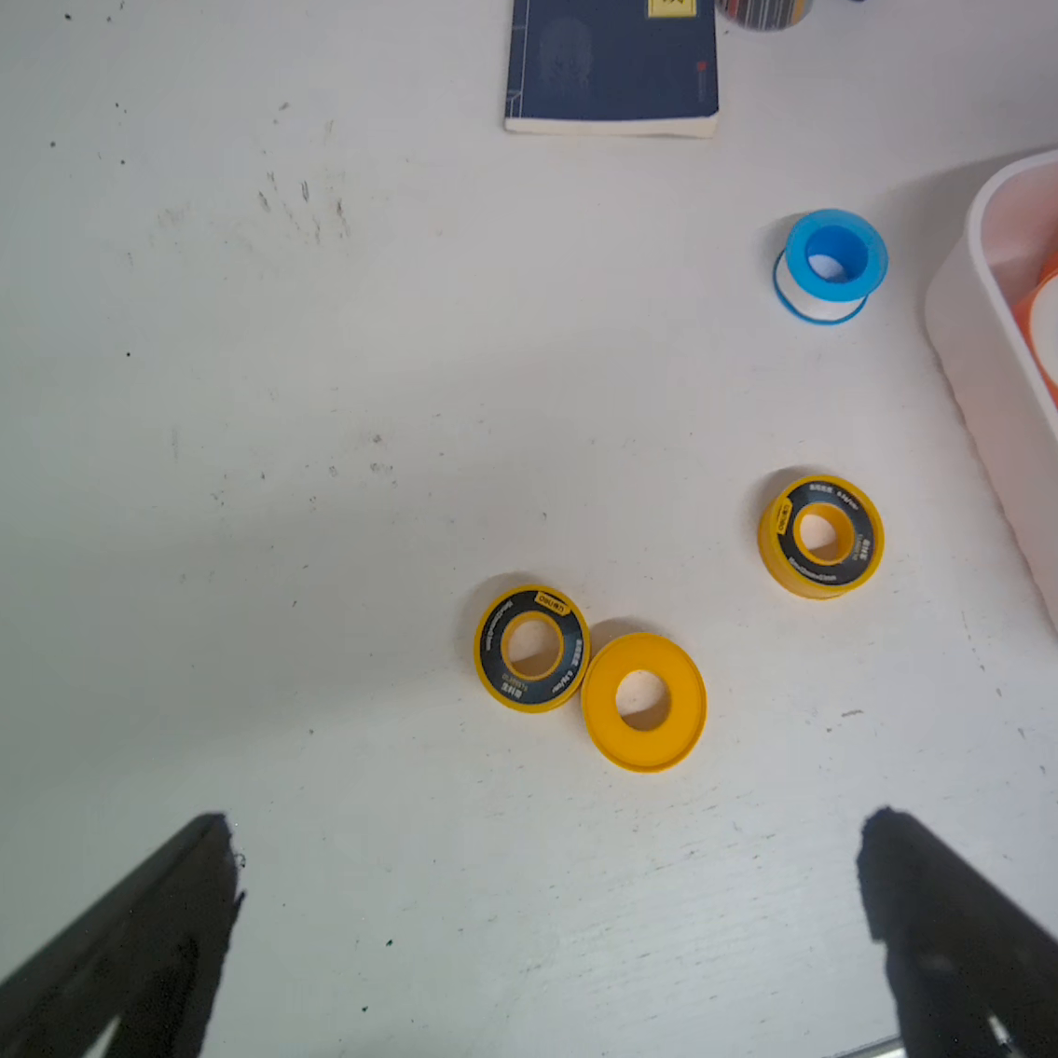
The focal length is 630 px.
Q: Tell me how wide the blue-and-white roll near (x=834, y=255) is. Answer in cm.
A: 5.1 centimetres
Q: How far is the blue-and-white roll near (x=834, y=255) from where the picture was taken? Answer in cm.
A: 35.5 centimetres
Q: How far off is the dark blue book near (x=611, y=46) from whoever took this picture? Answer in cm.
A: 39.1 centimetres
